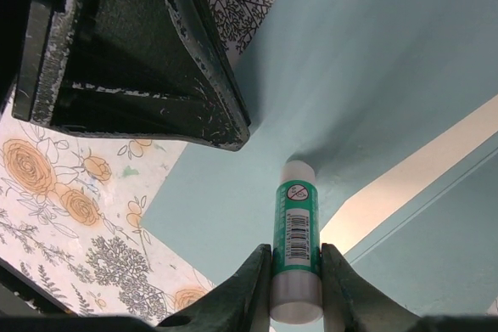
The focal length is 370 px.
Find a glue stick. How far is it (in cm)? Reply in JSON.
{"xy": [296, 301], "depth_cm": 12.4}
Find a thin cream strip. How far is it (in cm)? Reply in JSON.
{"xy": [386, 194], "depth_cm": 17.8}
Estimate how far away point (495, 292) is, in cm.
18.9
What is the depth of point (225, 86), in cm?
13.7
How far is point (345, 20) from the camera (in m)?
0.146
